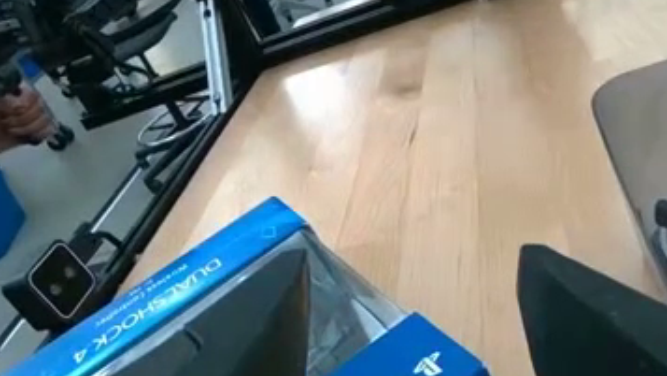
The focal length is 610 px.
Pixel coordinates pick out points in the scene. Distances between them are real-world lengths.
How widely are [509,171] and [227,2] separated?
461 mm

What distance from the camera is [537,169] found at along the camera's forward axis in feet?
1.216

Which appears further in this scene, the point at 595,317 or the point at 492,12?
the point at 492,12

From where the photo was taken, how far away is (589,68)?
446 mm

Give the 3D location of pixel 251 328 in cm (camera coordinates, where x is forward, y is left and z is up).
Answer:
(7.3, 1.0, -1.7)

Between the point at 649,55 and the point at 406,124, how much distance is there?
0.188 metres

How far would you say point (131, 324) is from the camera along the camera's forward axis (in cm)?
28.8

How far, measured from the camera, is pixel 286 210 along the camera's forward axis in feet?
1.054

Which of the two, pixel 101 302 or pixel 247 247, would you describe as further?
pixel 101 302

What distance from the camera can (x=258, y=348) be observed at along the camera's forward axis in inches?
2.73

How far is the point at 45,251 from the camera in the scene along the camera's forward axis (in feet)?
1.428

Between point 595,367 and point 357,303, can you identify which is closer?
point 595,367

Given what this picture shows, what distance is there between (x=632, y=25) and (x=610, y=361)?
47.6 cm

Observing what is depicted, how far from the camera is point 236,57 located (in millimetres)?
750

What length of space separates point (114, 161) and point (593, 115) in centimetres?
275.4

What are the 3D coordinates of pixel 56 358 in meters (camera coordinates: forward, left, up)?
(0.290, 0.128, -0.079)

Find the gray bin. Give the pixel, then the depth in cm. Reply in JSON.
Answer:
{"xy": [666, 133], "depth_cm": 33.9}

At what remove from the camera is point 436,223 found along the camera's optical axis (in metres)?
0.369
